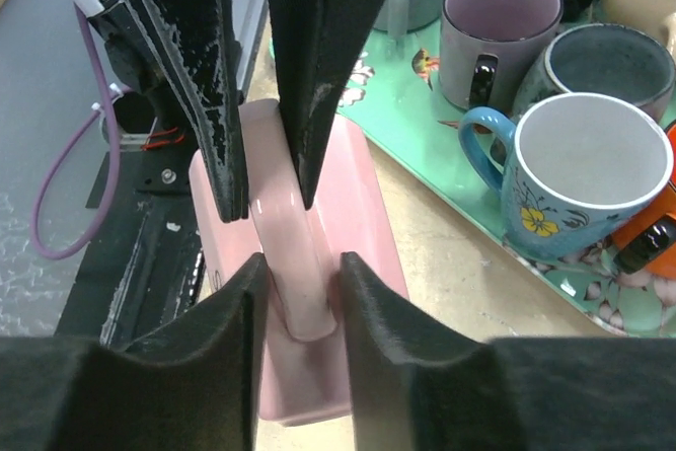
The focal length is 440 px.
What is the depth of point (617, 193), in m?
0.272
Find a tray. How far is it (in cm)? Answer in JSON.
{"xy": [640, 304], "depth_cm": 30.0}
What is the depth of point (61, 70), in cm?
52.4
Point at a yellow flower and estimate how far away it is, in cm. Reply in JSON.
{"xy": [535, 222], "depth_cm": 26.9}
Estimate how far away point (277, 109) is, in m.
0.123
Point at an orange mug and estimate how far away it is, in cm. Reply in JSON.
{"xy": [672, 242], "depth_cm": 24.4}
